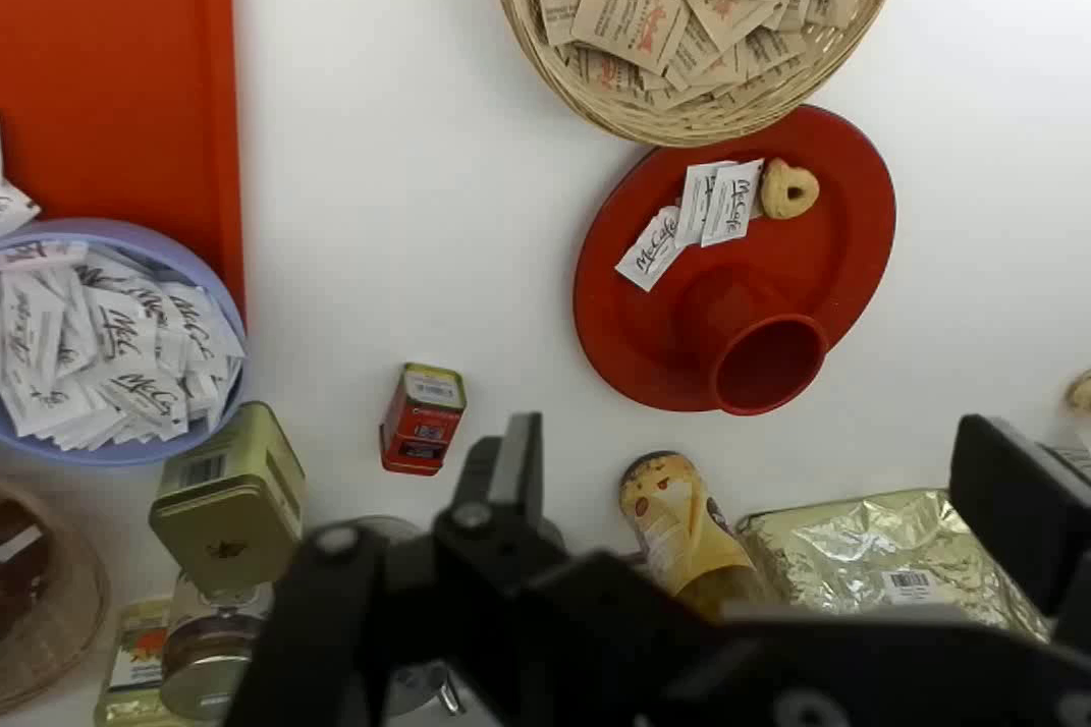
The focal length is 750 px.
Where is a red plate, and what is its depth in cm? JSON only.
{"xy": [603, 290], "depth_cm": 55.5}
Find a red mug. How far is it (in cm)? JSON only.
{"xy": [765, 365], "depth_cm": 58.4}
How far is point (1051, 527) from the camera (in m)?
0.128
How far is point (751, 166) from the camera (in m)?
0.531
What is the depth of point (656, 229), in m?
0.534
